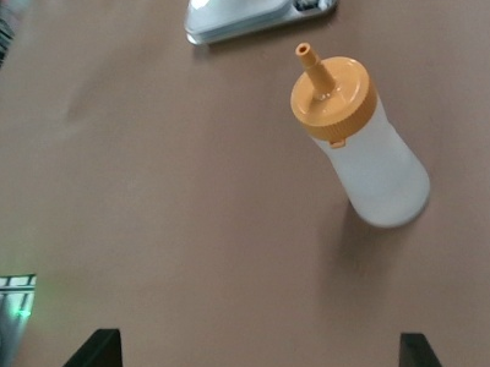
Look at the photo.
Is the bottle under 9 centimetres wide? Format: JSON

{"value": true}

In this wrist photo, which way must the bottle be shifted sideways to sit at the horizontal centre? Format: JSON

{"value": "left"}

